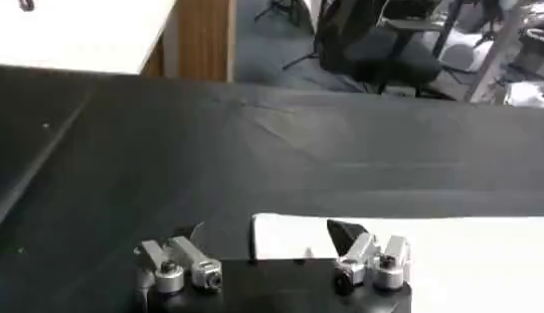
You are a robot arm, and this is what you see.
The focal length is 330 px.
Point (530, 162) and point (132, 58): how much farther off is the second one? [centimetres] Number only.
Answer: 10.0
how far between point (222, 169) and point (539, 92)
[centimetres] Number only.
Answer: 211.9
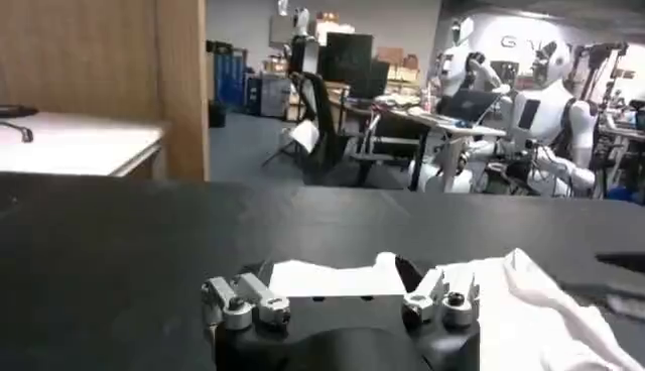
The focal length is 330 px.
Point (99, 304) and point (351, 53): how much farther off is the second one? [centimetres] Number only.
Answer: 202.7
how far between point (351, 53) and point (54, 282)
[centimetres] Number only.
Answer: 229.7
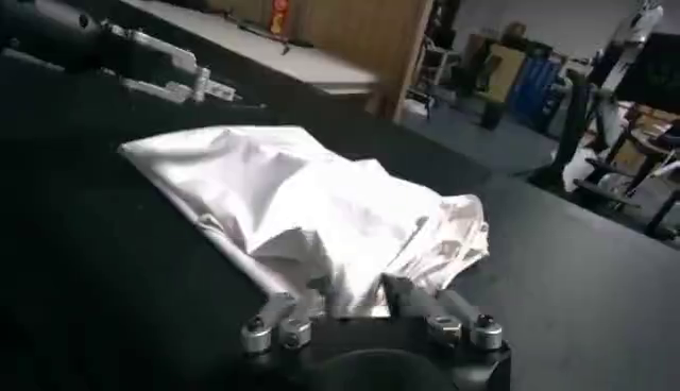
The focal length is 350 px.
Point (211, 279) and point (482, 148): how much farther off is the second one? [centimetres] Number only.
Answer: 397.1
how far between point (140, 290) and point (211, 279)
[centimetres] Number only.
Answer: 4.2
